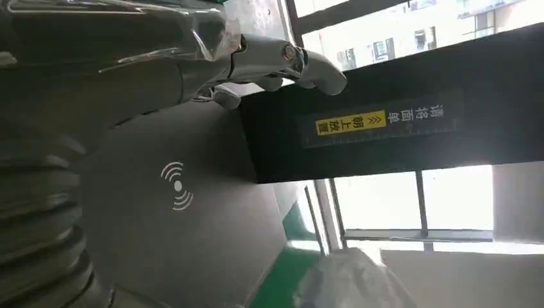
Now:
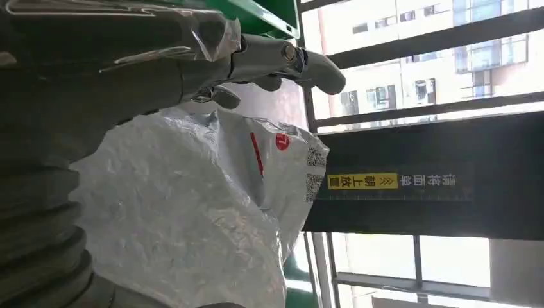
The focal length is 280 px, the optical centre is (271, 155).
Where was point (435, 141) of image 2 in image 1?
[422, 73]
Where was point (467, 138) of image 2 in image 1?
[454, 65]
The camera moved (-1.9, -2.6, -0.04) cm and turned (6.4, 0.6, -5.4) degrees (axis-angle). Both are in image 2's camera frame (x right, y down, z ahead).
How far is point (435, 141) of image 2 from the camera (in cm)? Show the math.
Match in image 1: (422, 73)
Lens distortion: small
Without the rotation = (422, 73) rotated by (-6.4, -0.6, 5.4) degrees = (420, 120)
Shift in y = 120 − 141 = -21 px
Pixels from centre = 120 − 155 = -35 px
Depth = (focal length × move down − pixels from centre × move ahead) / shift = (280 × (-2.6) − (-35) × (-0.04)) / (-21) = (-728 − 1.4) / (-21) = -729.4 / (-21) = 34.7 cm
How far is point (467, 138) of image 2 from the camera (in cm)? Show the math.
Match in image 1: (454, 65)
Lens distortion: small
Without the rotation = (454, 65) rotated by (-6.4, -0.6, 5.4) degrees = (451, 116)
Shift in y = 116 − 138 = -22 px
Pixels from centre = 116 − 155 = -39 px
Depth = (focal length × move down − pixels from centre × move ahead) / shift = (280 × (-2.6) − (-39) × (-0.04)) / (-22) = (-728 − 1.56) / (-22) = -729.56 / (-22) = 33.2 cm
